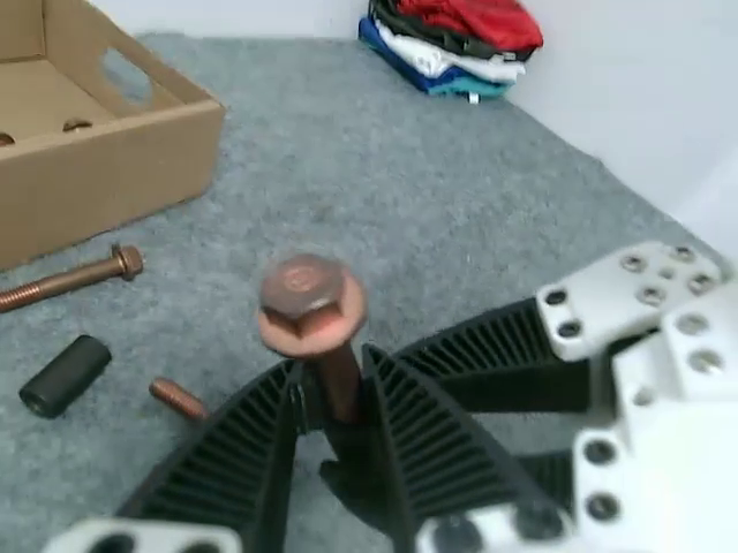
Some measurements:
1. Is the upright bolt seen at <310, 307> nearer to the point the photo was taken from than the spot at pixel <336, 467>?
yes
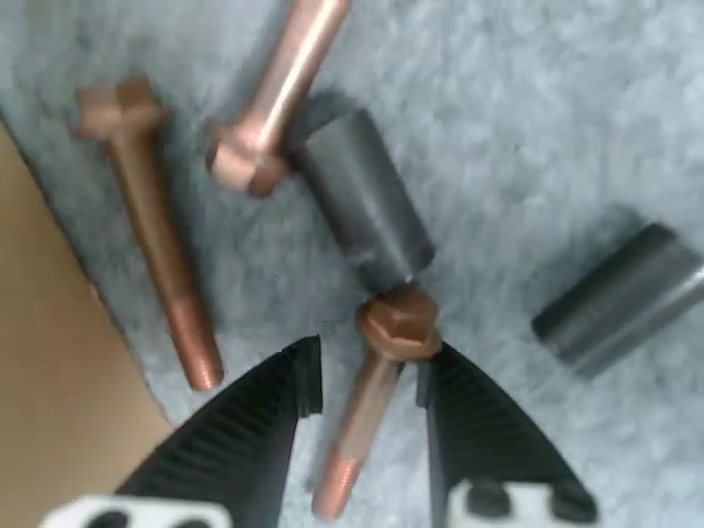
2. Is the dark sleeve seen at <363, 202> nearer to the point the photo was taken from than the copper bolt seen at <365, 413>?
yes
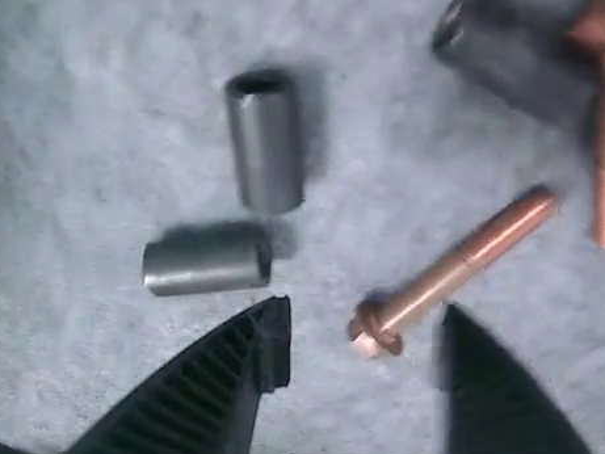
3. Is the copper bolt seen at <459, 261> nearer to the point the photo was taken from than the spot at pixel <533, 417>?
no
